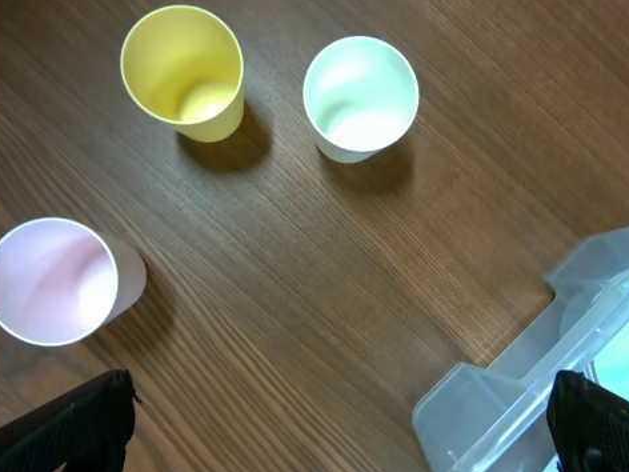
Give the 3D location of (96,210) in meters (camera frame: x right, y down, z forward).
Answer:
(-0.173, -0.021, 0.356)

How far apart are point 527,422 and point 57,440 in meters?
0.23

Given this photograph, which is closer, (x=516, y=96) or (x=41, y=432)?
(x=41, y=432)

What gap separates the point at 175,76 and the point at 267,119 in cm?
7.6

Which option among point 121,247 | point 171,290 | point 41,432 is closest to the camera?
point 41,432

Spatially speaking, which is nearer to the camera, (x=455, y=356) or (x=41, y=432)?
(x=41, y=432)

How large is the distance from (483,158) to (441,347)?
16.7 centimetres

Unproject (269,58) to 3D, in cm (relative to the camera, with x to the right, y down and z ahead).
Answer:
(-3.7, -14.9, 36.7)

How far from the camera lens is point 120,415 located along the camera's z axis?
9.3 cm

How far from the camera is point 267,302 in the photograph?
1.165 ft

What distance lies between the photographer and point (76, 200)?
35.6 centimetres

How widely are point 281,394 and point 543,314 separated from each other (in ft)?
0.76

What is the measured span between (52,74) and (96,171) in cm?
8.7

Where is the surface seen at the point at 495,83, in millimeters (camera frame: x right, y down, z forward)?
(160, -135, 372)

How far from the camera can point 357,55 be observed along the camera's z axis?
296 mm

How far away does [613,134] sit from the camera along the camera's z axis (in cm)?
37.3

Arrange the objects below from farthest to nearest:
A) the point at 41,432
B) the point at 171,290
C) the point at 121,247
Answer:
the point at 171,290 > the point at 121,247 > the point at 41,432

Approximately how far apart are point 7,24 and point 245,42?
0.19m

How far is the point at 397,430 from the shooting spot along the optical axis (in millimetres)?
351

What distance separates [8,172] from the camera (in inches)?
14.01

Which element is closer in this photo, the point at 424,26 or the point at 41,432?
the point at 41,432

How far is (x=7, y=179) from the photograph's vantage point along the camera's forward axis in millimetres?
356

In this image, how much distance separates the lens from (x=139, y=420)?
1.138 feet
